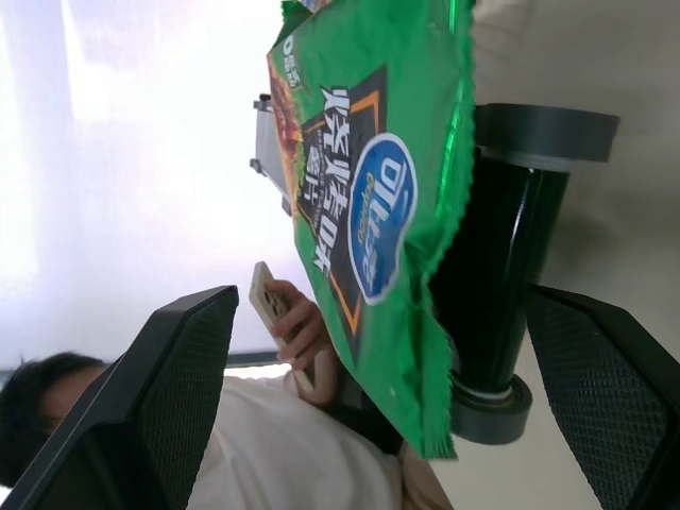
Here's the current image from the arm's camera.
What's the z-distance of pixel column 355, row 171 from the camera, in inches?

5.0 inches

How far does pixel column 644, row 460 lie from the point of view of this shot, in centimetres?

6.3 centimetres

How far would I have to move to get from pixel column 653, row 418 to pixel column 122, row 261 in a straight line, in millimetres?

1023 millimetres

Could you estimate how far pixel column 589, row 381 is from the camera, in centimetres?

7.6 centimetres

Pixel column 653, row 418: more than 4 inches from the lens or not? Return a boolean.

False

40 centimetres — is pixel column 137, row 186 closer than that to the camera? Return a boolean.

False

